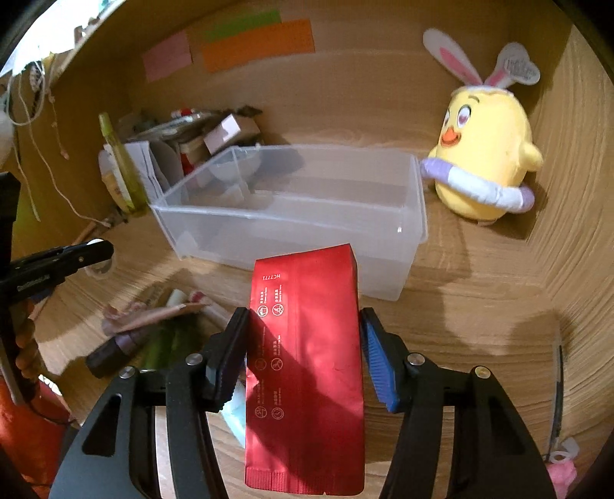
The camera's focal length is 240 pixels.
Question: how far away is the spot at <343, 113> from the camera in this shot
Report lengths in cm. Answer in a sentence.
Answer: From the look of it, the spot at <343, 113> is 33.2 centimeters from the camera.

Question: how far away is the red foil pouch @ <304, 368> from the camera in this shot
Report lengths in cm. Answer in a sentence.
Answer: From the look of it, the red foil pouch @ <304, 368> is 9.3 centimeters from the camera.

Question: how far away is the spot at <270, 164> from the camera in this shot
Report lengths in cm. Answer in a sentence.
Answer: From the look of it, the spot at <270, 164> is 31.4 centimeters from the camera.

Question: how far away is the spot at <383, 126> from the camera in this shot
Report lengths in cm. Answer in a sentence.
Answer: From the look of it, the spot at <383, 126> is 32.6 centimeters from the camera.

Question: how far away is the spot at <354, 231> from the camera in this shot
Report lengths in cm. Answer in a sentence.
Answer: From the look of it, the spot at <354, 231> is 15.0 centimeters from the camera.

